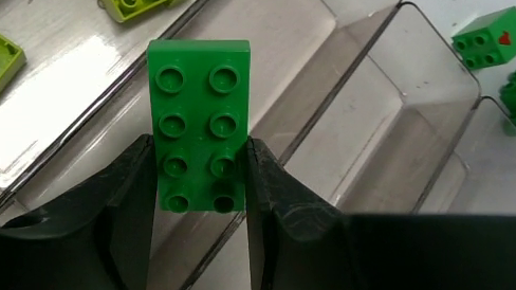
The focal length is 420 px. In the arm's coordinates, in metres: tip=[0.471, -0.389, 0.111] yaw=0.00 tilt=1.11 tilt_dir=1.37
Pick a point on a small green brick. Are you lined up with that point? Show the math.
Small green brick: at (198, 75)
Going straight down, the gripper lands at: (202, 147)
Offset right in the picture ≈ -0.010 m
Offset up in the picture ≈ 0.020 m
Picture right, in the arm's axes = (cos(yaw), sin(yaw)) = (cos(0.00), sin(0.00)) = (1.000, 0.000)
Picture up, in the arm's axes = (-sin(yaw), cos(yaw)) = (0.000, 1.000)
Move = offset right × picture right + offset up × picture up = -0.010 × (1.000, 0.000) + 0.020 × (0.000, 1.000) = (-0.010, 0.020) m
Goal = tip + move = (0.471, -0.389) + (-0.010, 0.020) = (0.461, -0.369) m
Length of the move = √((-0.010)² + 0.020²) = 0.022 m
Lined up (within 0.02 m)? 0.022 ≥ 0.02, so no
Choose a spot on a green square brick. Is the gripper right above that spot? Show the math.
Green square brick: at (496, 37)
Going straight down, the gripper lands at: (202, 147)
Offset right in the picture ≈ 0.246 m
Offset up in the picture ≈ 0.090 m
Picture right, in the arm's axes = (cos(yaw), sin(yaw)) = (cos(0.00), sin(0.00)) = (1.000, 0.000)
Picture up, in the arm's axes = (-sin(yaw), cos(yaw)) = (0.000, 1.000)
Move = offset right × picture right + offset up × picture up = 0.246 × (1.000, 0.000) + 0.090 × (0.000, 1.000) = (0.246, 0.090) m
Goal = tip + move = (0.471, -0.389) + (0.246, 0.090) = (0.717, -0.299) m
Length of the move = √(0.246² + 0.090²) = 0.262 m
Lined up (within 0.02 m)? 0.262 ≥ 0.02, so no
